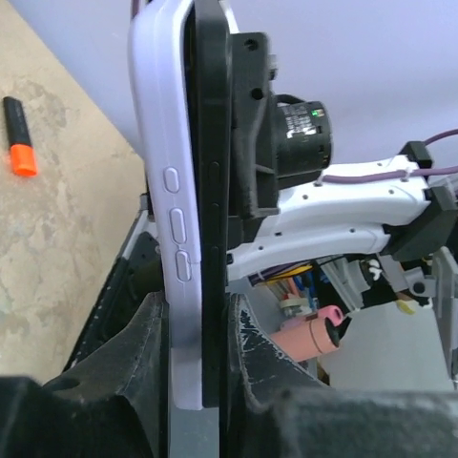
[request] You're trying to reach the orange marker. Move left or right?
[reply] left
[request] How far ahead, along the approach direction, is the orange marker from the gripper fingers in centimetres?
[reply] ~32.0 centimetres
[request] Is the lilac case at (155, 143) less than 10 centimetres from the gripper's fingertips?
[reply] yes
